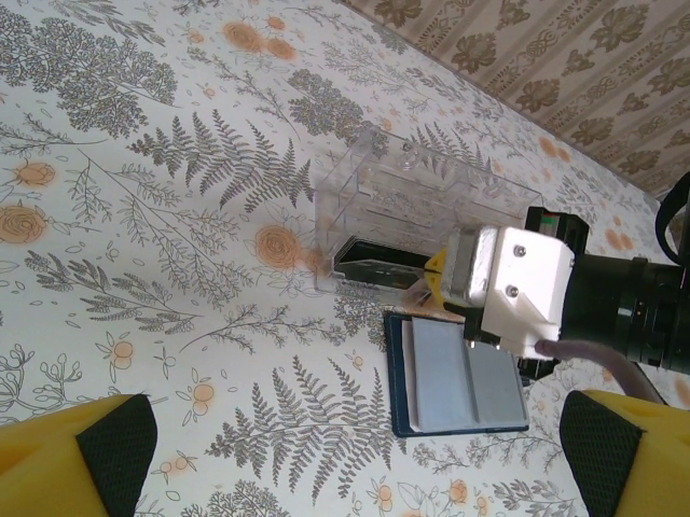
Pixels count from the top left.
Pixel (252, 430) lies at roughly 286 mm from the camera.
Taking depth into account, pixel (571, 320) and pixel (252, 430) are 215 mm apart.
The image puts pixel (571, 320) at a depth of 239 mm.
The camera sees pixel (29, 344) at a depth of 243 mm.
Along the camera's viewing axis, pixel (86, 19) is 347 mm out.
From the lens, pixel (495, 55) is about 635 mm away.
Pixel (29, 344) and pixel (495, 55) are 672 mm apart.
